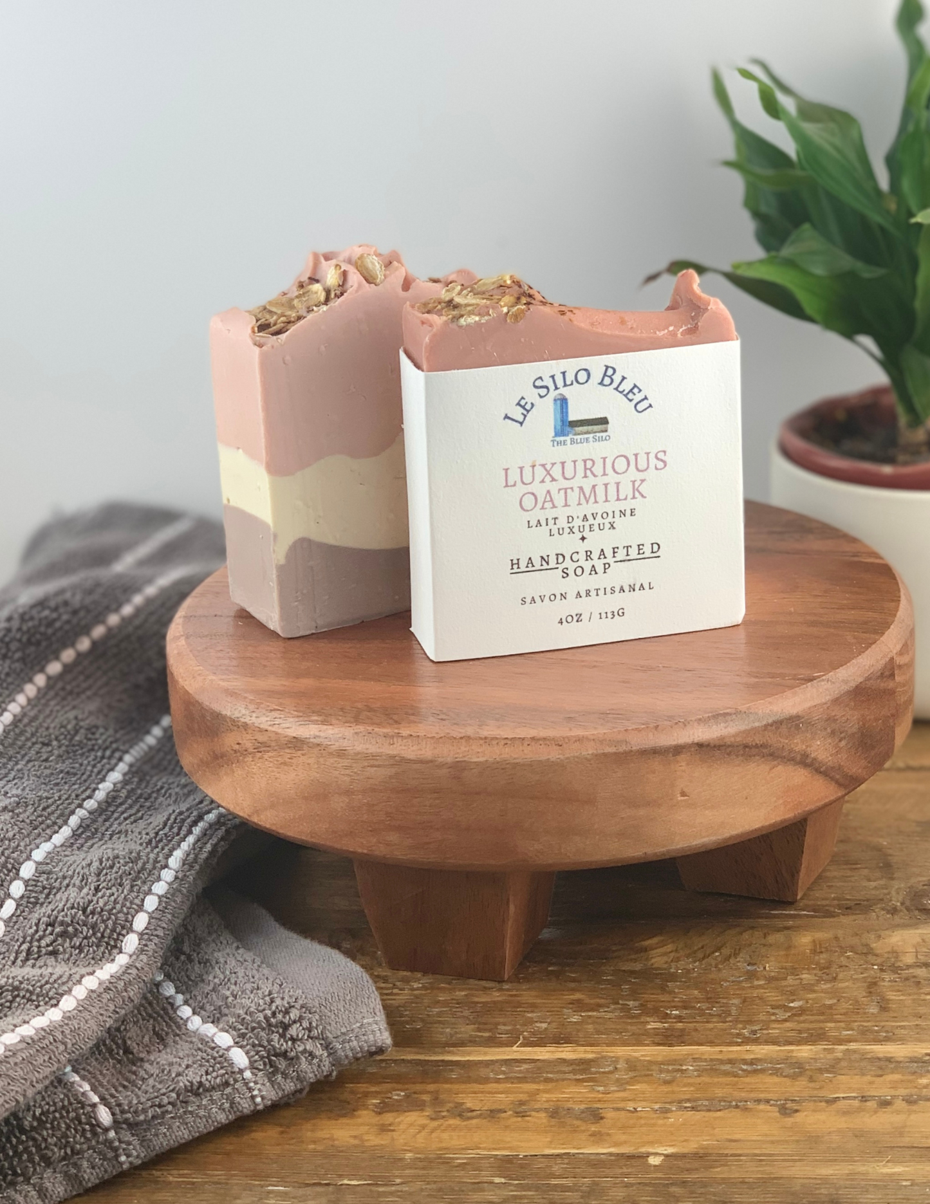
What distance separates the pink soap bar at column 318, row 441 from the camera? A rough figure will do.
Around 46 cm
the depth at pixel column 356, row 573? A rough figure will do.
Around 48 cm
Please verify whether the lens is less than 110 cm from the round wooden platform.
Yes
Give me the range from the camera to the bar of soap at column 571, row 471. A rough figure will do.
Around 46 cm
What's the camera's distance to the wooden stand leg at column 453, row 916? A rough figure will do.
Around 46 cm
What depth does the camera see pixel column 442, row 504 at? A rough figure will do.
Around 45 cm
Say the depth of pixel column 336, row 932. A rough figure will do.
Around 50 cm
